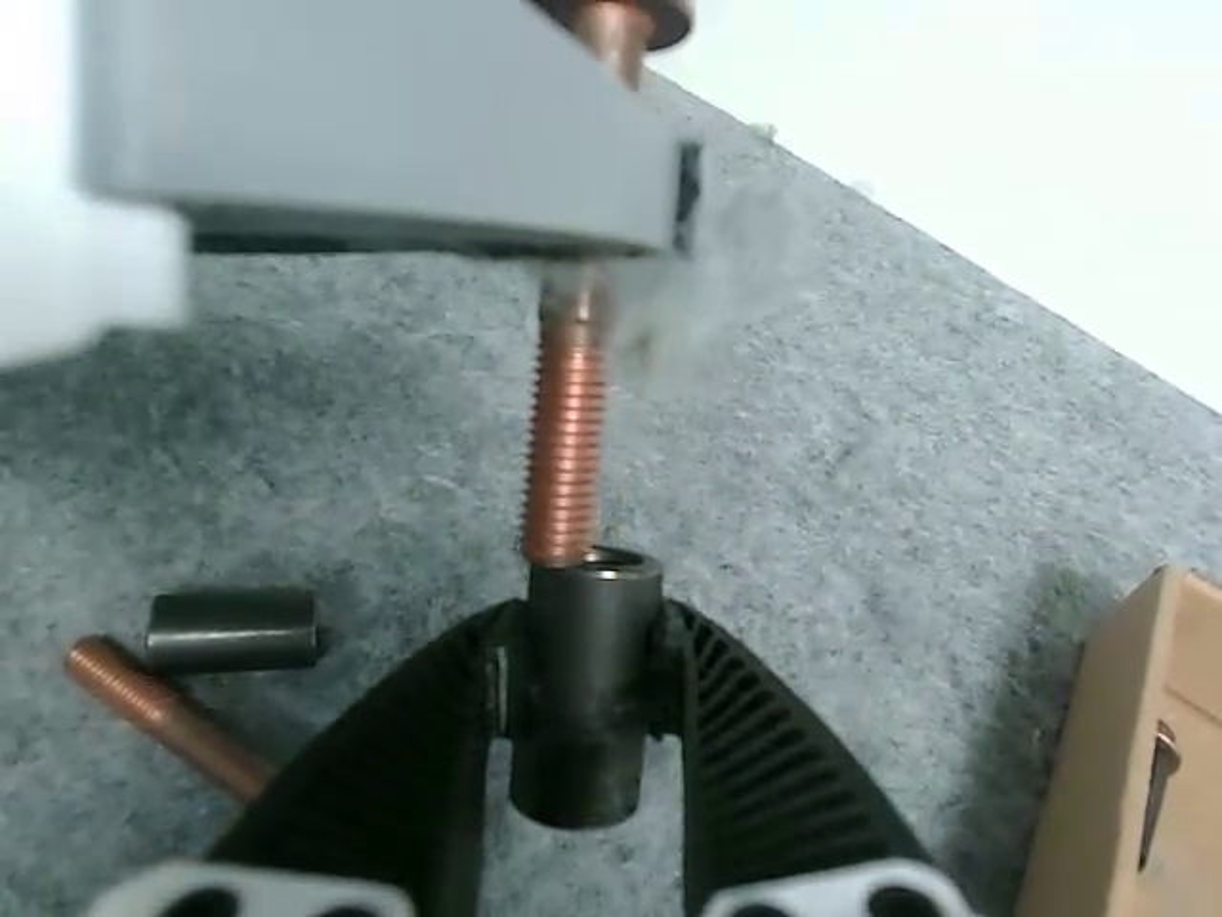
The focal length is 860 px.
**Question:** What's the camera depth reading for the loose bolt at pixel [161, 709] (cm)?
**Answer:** Roughly 17.9 cm

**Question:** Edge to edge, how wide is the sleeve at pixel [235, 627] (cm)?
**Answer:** Roughly 1.8 cm

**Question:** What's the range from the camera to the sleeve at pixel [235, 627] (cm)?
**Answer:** Roughly 18.9 cm

